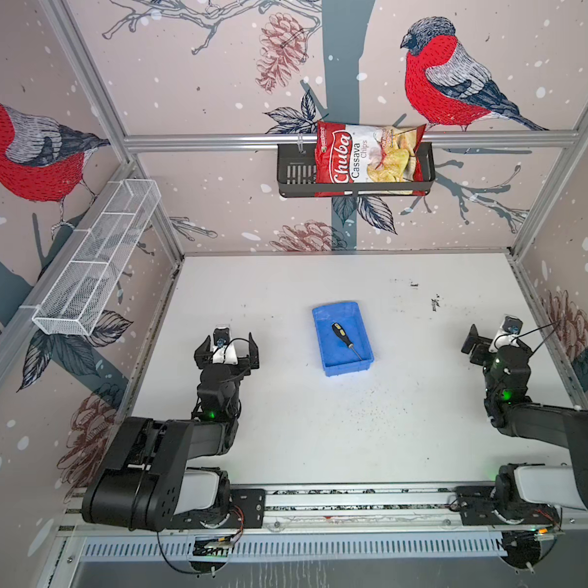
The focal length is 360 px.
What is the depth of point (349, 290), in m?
1.146
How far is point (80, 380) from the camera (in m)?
0.805
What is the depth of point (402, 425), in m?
0.882
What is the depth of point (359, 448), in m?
0.839
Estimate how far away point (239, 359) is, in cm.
79.1
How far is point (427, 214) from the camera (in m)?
1.168
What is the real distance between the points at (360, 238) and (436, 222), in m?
0.262
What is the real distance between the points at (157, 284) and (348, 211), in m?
0.675
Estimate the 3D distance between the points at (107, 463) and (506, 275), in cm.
117.7
